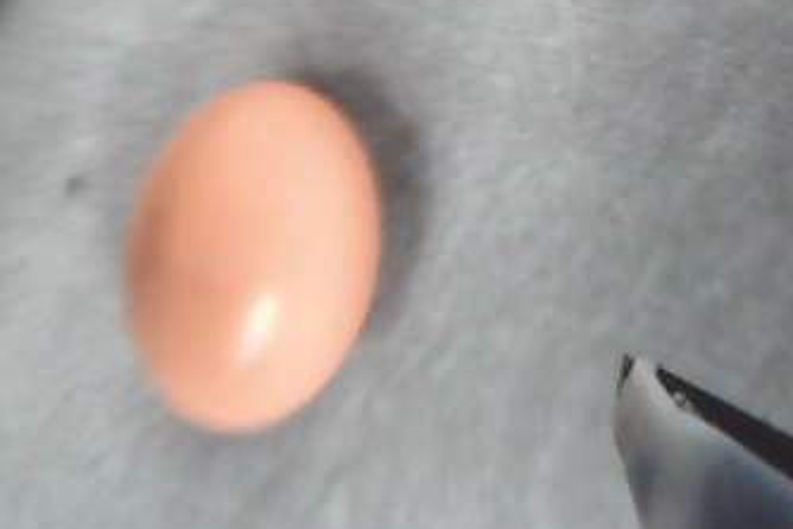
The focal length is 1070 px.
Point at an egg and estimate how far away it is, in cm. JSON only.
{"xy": [258, 213], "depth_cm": 17.4}
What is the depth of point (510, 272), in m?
0.203
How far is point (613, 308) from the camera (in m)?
0.200
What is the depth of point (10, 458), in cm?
20.5
